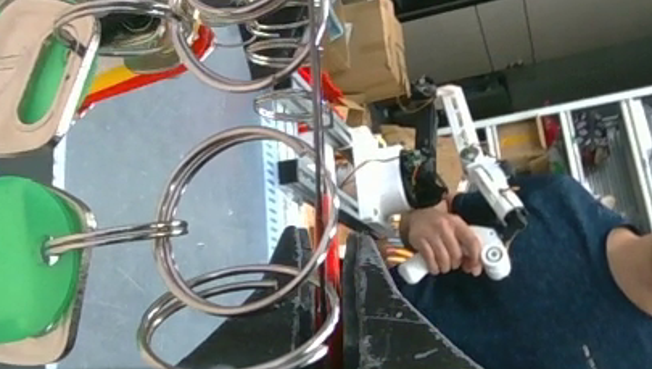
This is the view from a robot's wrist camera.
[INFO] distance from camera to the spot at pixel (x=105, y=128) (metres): 0.5
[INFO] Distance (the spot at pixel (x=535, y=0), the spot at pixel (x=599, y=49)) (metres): 0.6
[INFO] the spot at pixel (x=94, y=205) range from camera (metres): 0.5
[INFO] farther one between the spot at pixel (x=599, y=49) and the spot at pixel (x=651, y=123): spot at pixel (x=599, y=49)
